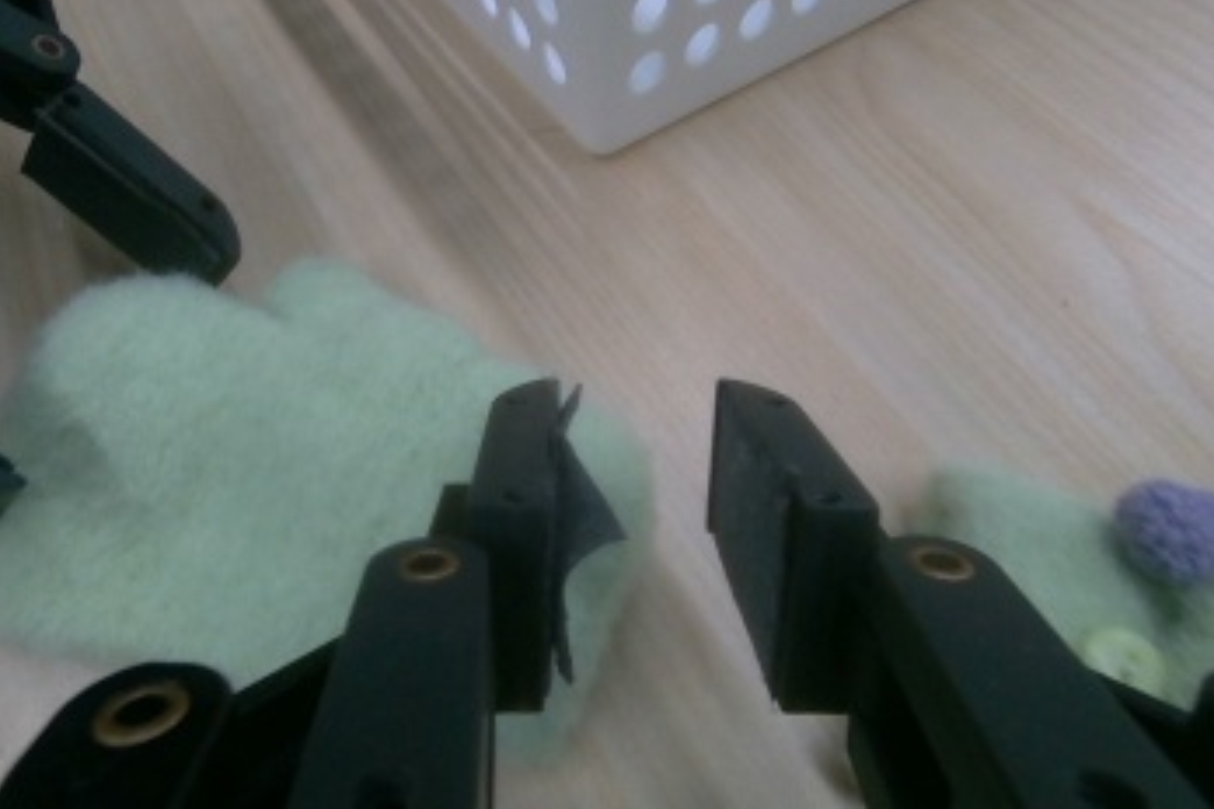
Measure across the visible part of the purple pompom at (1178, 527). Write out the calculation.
Physical span ≈ 1.5 cm
Edge pixels: (1162, 584), (1190, 487)
Span in pixels = √((1190 - 1162)² + (584 - 487)²) = 101 px
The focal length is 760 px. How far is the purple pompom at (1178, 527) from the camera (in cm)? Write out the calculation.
Distance from the camera = focal length · physical span / span in pixels = 760 · 1.5 / 101 = 11.3 cm
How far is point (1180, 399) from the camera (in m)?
0.145
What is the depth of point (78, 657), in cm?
13.0
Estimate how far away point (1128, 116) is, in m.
0.179
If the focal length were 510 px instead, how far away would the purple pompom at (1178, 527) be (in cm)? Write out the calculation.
Distance from the camera = focal length · physical span / span in pixels = 510 · 1.5 / 101 = 7.6 cm
